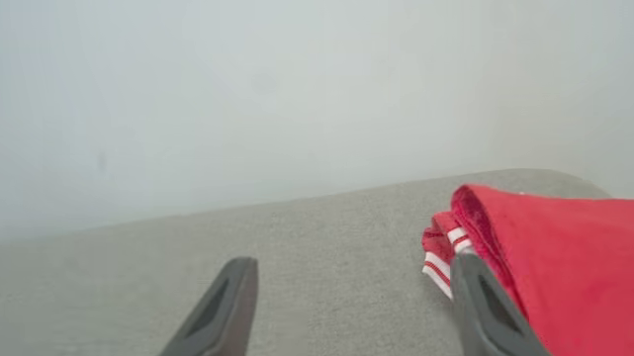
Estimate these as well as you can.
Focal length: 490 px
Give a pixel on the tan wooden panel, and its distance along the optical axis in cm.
The camera can't see the tan wooden panel from here.
